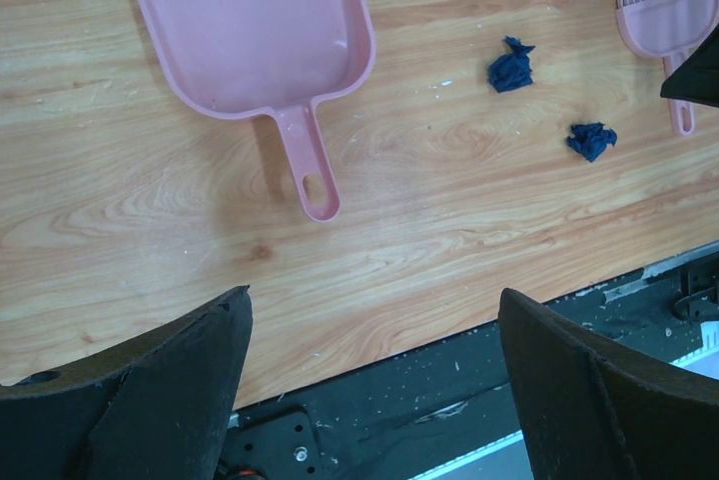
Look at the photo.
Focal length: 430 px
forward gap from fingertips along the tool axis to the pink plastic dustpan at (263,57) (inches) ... 8.3
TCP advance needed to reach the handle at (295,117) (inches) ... 6.6
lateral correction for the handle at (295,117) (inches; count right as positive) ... -2.2
